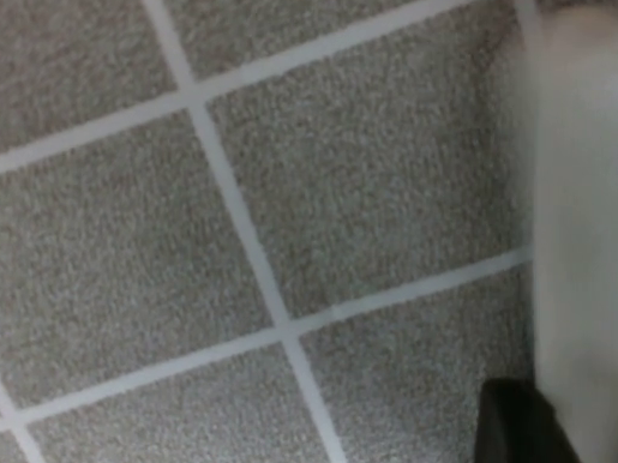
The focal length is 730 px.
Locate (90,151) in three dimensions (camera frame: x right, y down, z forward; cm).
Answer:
(-3.2, -1.2, 10.8)

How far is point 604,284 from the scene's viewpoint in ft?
0.345

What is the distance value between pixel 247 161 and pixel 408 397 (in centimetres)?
4.7

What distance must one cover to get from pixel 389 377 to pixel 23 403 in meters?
0.060

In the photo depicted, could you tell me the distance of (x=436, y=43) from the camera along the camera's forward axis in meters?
0.104

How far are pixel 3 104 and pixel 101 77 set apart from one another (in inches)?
0.59

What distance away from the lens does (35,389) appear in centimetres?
11.7

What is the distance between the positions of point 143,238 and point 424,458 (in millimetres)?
59

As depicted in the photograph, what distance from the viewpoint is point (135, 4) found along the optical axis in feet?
0.337

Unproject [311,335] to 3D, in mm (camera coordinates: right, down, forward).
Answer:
(0, 17, 116)

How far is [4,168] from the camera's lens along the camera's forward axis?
10.8 centimetres

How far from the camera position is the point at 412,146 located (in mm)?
108

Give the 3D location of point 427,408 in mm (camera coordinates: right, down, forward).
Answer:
(20, 29, 119)

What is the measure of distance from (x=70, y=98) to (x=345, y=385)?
2.41 inches

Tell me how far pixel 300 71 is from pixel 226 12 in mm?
13

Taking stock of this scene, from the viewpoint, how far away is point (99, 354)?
0.116 m

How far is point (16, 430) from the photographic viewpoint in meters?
0.119

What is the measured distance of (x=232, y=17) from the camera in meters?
0.103
